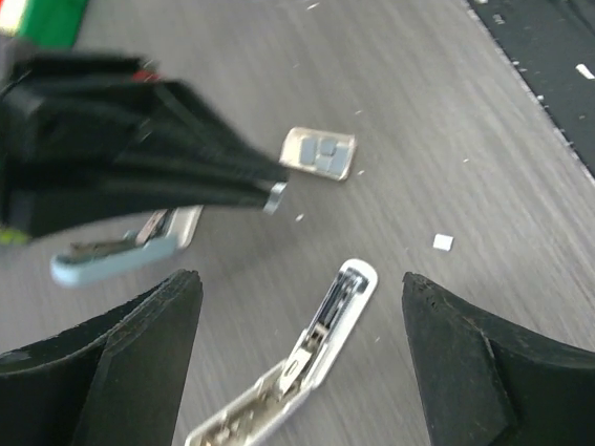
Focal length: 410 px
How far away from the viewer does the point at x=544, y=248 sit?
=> Somewhere near 25.9 centimeters.
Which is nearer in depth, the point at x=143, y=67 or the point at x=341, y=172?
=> That would be the point at x=143, y=67.
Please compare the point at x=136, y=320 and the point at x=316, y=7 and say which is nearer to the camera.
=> Closer: the point at x=136, y=320
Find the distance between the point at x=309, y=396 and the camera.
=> 31.9 centimeters from the camera.
